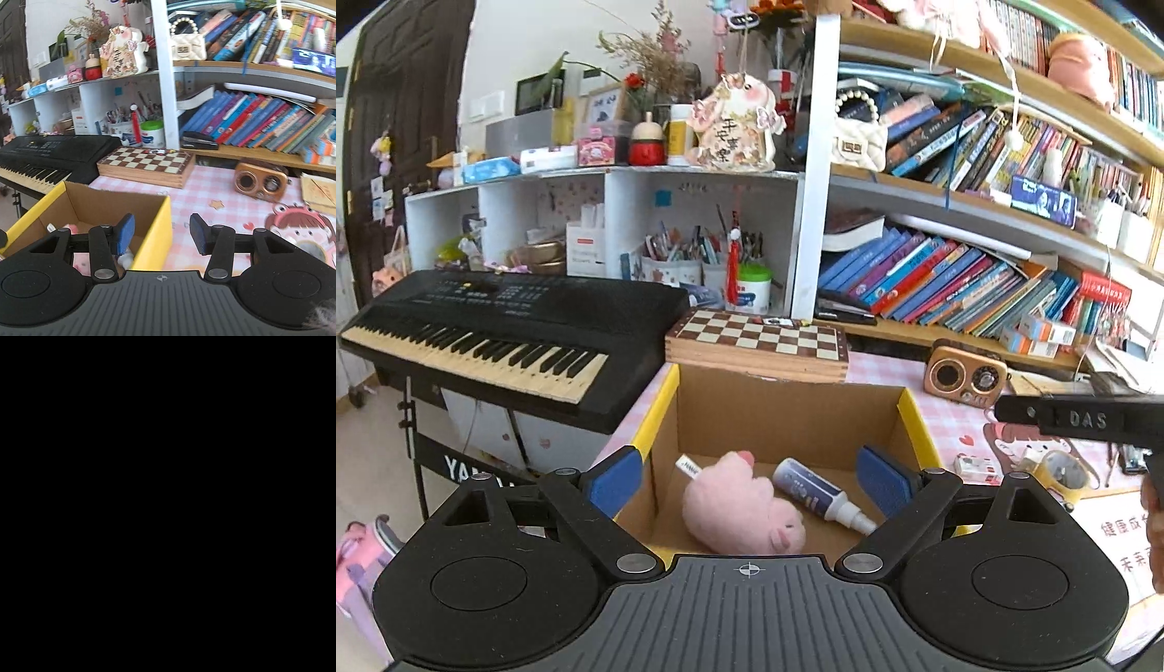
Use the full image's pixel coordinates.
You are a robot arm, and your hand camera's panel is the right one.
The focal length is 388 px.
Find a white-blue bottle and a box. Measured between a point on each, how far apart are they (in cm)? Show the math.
White-blue bottle: pixel (814, 490), depth ~ 35.0 cm
Box: pixel (786, 414), depth ~ 38.6 cm
Gap in the image plane ~ 7.5 cm
Depth gap = 38.6 - 35.0 = 3.6 cm
Distance = sqrt(gap in the image plane**2 + depth gap**2) = sqrt(7.5**2 + 3.6**2) = 8.3 cm
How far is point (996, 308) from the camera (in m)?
0.705
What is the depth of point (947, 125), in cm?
54.7
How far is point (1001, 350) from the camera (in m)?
0.693
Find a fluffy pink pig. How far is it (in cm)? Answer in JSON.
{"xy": [744, 505], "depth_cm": 28.6}
